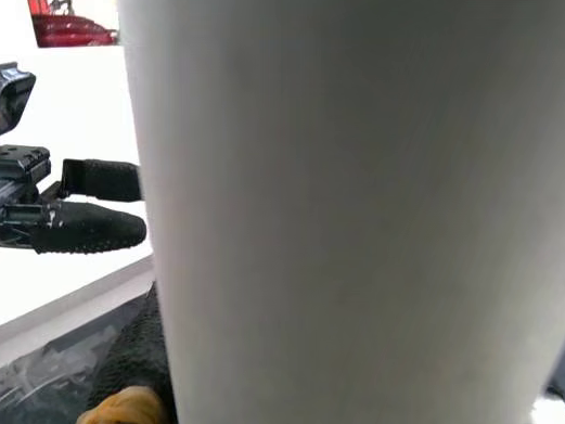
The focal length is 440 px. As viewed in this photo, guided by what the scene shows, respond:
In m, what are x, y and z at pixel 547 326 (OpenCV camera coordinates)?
(0.031, 0.013, 0.053)

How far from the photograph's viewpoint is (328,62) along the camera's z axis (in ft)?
0.13

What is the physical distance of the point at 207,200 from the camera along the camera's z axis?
49 millimetres

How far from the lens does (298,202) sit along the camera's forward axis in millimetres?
46

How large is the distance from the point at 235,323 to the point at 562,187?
3.7 cm

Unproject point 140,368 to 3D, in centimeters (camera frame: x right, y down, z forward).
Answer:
(-2.2, 2.4, 6.6)

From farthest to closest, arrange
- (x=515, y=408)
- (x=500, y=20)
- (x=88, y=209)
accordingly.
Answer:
(x=88, y=209), (x=515, y=408), (x=500, y=20)

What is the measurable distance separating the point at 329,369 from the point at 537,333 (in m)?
0.02

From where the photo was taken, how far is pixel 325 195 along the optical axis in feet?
0.15

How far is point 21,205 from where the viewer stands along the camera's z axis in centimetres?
22.0

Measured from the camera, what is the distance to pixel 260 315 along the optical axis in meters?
0.05

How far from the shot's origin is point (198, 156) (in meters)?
0.05

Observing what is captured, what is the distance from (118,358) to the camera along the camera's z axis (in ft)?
0.23

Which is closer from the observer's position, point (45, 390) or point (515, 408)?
point (515, 408)

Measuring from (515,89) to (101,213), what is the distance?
21.6 centimetres

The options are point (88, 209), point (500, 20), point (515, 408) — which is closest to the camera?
point (500, 20)

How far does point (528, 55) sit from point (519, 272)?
0.071 ft

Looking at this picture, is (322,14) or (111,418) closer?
(322,14)

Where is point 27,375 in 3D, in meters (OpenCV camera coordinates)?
(-0.166, 0.107, 0.279)

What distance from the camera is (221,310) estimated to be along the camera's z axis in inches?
2.07

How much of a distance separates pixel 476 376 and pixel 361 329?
0.053ft

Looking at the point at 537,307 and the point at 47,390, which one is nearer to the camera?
the point at 537,307
